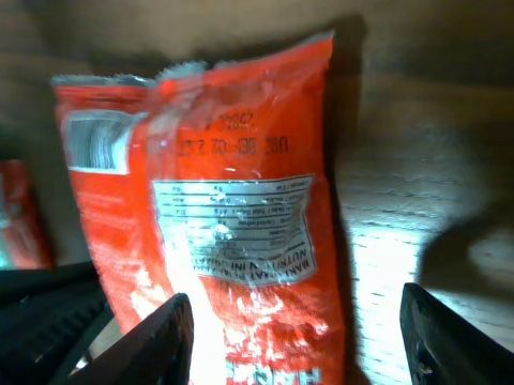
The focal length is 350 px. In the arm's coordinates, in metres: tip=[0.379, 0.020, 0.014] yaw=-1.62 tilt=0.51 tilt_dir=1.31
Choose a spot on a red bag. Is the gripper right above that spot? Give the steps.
Red bag: at (203, 208)
Spot straight below the gripper: (296, 307)
Error right in the image ≈ -0.022 m
Error up in the image ≈ 0.029 m
Image right, in the arm's axes = (cos(yaw), sin(yaw)) = (cos(-1.62), sin(-1.62)) = (-0.049, -0.999)
Image up, in the arm's axes = (-sin(yaw), cos(yaw)) = (0.999, -0.049)
Move = error right × image right + error up × image up = -0.022 × (-0.049, -0.999) + 0.029 × (0.999, -0.049) = (0.030, 0.021) m
New position = tip + move = (0.379, 0.020) + (0.030, 0.021) = (0.409, 0.041) m
Length of the move = √(0.030² + 0.021²) = 0.037 m
Lined up (within 0.02 m)? 0.037 ≥ 0.02, so no
